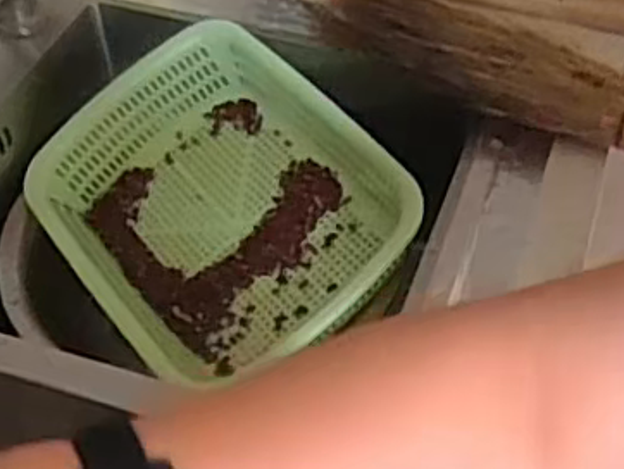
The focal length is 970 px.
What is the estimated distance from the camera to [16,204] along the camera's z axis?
2.460 ft

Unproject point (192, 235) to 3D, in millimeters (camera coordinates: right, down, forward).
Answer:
(-94, 1, 763)

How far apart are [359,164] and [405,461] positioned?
0.381m

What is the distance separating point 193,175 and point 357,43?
0.173m

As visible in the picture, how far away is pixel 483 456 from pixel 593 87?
384mm

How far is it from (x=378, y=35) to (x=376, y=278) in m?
0.198

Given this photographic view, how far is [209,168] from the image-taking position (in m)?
0.798

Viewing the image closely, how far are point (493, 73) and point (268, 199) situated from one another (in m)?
0.202

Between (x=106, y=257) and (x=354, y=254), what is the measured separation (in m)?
0.191

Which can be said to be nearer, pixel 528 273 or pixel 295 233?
pixel 528 273

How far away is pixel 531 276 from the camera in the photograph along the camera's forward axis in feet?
2.084

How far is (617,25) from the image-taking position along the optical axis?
0.790 m

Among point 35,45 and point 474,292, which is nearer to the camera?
point 474,292

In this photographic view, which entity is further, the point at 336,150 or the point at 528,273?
the point at 336,150

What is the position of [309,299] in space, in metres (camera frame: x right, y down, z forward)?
(-0.002, 0.047, 0.704)

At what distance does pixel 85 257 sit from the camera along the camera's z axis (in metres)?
0.729

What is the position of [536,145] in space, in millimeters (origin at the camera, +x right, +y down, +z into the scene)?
(158, -62, 678)

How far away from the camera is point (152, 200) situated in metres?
0.792

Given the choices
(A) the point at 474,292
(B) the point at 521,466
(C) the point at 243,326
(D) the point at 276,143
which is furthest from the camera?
(D) the point at 276,143

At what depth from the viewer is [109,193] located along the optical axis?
801 mm

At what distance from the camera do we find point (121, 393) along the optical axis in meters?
0.541

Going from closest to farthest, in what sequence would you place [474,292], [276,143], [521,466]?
[521,466] → [474,292] → [276,143]

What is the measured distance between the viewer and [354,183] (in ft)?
2.371
